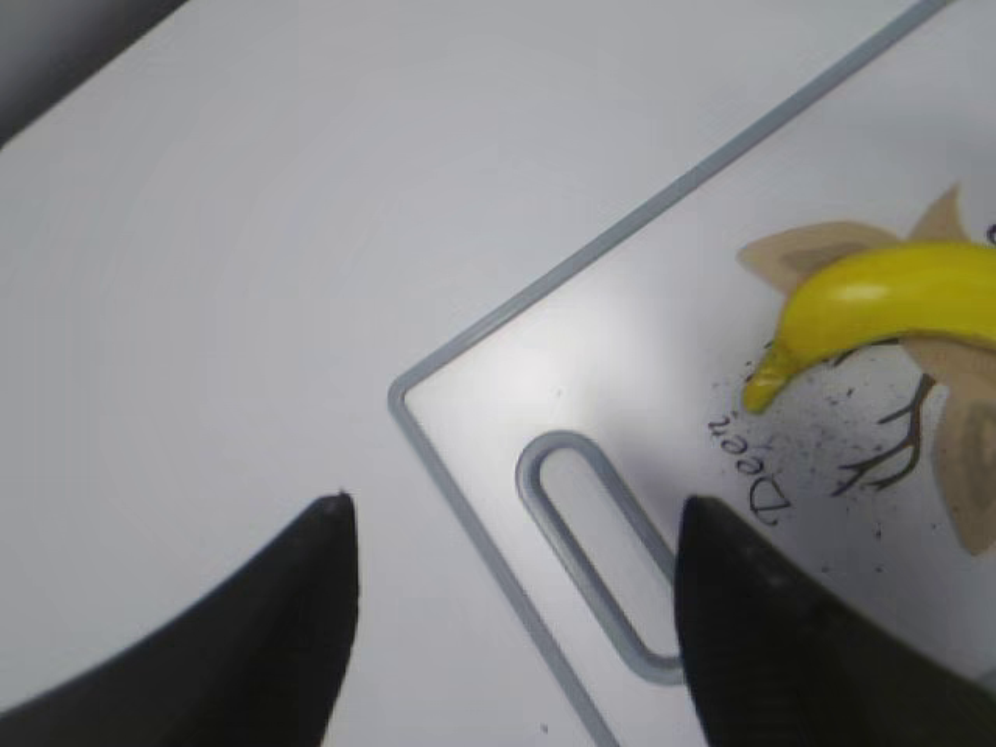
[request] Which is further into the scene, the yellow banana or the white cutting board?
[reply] The white cutting board
